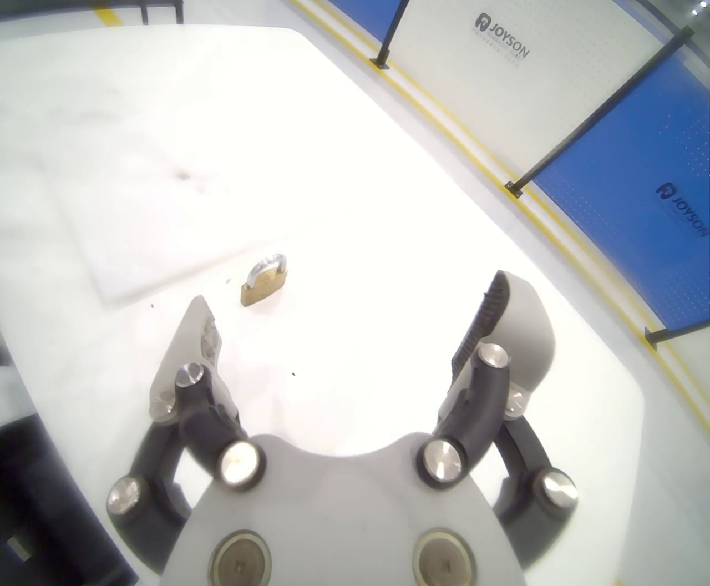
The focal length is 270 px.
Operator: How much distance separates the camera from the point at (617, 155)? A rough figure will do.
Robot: 5ft
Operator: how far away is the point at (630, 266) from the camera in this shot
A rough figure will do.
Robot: 5ft
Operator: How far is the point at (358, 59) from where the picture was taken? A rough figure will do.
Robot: 6ft
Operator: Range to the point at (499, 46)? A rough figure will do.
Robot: 5ft
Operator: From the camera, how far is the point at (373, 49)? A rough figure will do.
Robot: 7ft
